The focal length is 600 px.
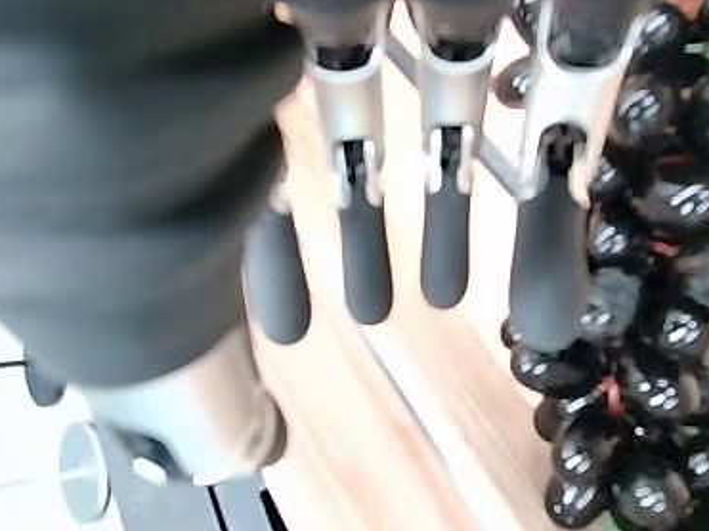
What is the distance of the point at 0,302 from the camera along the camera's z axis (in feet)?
0.202

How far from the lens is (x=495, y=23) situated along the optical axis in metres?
0.102

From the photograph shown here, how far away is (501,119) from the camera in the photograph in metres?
0.283

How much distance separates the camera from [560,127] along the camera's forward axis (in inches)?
4.29

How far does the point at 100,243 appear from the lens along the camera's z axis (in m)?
0.057

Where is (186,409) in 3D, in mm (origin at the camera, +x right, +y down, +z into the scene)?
(-22, 19, 77)

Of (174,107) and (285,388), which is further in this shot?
(285,388)

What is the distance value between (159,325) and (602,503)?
0.591 ft

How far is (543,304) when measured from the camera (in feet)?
0.383

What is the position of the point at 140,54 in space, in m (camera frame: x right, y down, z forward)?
(-0.016, -0.016, 0.048)

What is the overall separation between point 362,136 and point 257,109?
0.074m

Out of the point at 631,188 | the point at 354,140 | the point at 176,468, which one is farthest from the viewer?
the point at 631,188

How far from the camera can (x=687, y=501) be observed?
18.1cm

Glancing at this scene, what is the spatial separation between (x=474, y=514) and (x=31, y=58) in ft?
0.682

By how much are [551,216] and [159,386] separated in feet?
0.255

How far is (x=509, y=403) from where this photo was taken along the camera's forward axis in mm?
249

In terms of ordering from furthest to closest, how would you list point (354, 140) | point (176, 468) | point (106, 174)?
point (354, 140) > point (176, 468) > point (106, 174)

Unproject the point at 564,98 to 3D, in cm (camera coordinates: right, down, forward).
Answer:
(3.6, -2.8, 10.5)

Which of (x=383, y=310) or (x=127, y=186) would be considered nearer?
(x=127, y=186)

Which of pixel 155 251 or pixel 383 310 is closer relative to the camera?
pixel 155 251

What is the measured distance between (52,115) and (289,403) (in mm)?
196

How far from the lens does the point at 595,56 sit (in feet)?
0.317
